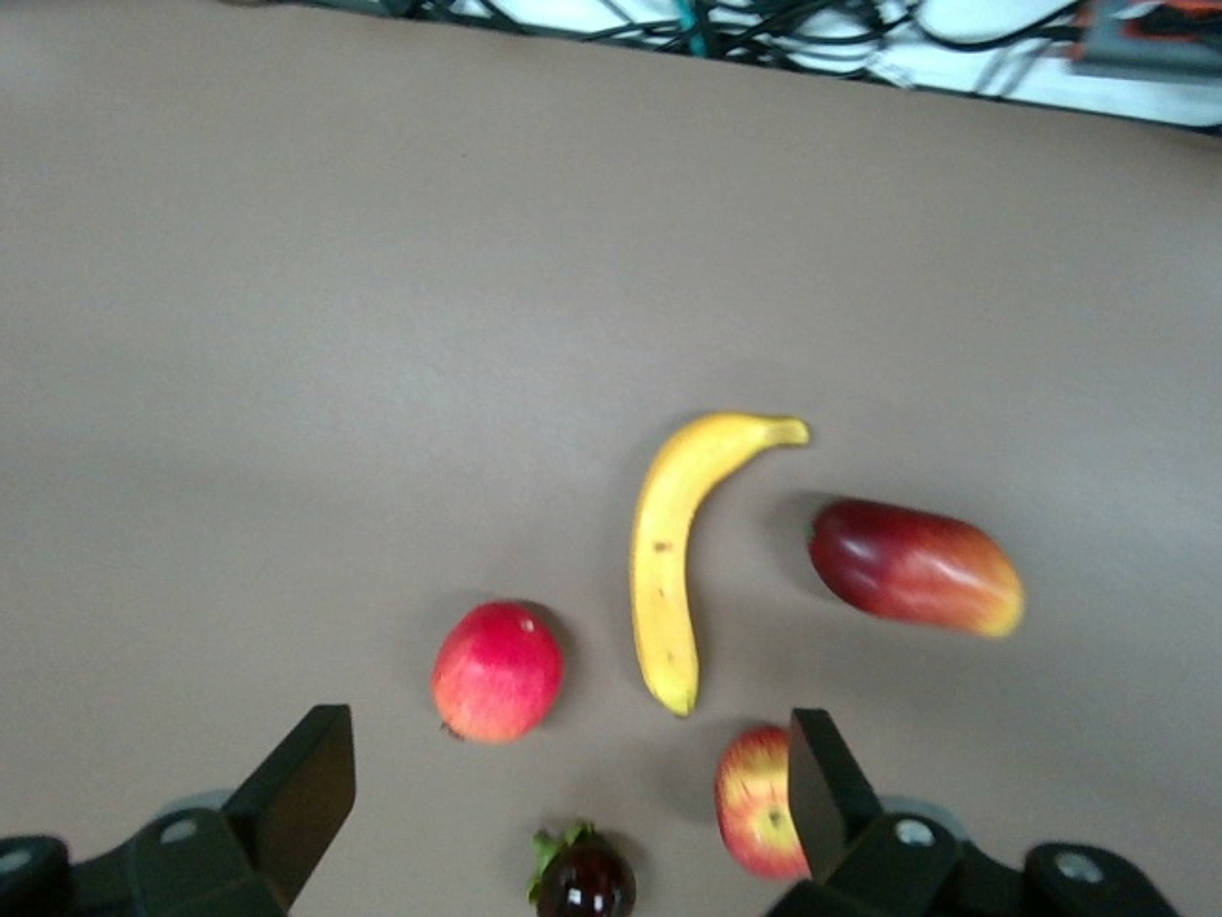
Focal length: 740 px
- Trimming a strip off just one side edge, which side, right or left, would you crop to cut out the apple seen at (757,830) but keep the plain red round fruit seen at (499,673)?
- right
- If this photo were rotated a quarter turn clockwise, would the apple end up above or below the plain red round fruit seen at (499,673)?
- below
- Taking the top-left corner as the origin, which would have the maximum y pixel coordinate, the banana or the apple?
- the apple
